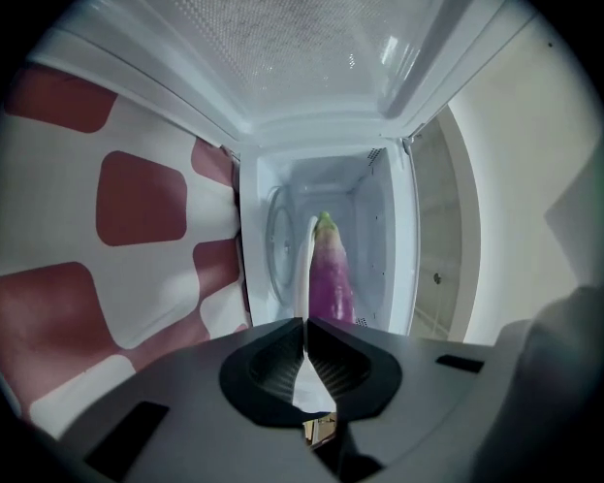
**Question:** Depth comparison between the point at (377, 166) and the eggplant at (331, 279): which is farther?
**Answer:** the point at (377, 166)

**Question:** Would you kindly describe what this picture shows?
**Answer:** A dark gripper is in front of an open white microwave with a purple vegetable that looks like an eggplant, next to a red and white checked surface.

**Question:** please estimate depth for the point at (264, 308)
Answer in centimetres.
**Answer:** about 19.9cm

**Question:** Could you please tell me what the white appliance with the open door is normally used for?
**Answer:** Heating food

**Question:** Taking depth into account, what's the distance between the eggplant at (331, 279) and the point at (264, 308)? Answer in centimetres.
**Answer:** about 12.7cm

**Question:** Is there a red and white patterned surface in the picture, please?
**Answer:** Yes, there is a red and white patterned surface on the left side.

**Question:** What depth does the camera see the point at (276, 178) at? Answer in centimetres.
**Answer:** about 25.7cm

